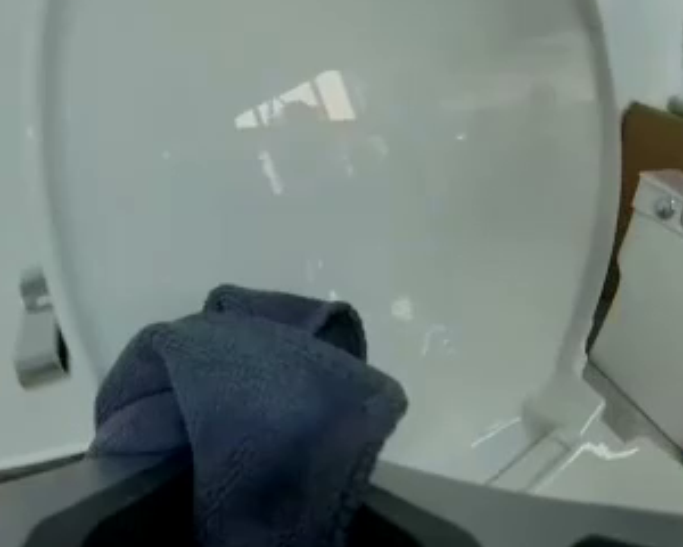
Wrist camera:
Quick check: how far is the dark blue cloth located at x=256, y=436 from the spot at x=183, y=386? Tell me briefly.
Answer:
It comes to 0.9in.
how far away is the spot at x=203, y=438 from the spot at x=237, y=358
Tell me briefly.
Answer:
Looks like 0.9in.
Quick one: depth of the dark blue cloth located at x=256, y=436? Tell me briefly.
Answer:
Close to 2.8in.
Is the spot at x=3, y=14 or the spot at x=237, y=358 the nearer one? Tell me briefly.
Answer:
The spot at x=237, y=358 is nearer.
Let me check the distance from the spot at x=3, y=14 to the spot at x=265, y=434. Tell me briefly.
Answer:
That's roughly 15.7in.
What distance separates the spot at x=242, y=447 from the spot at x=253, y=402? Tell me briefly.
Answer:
0.4in or so.
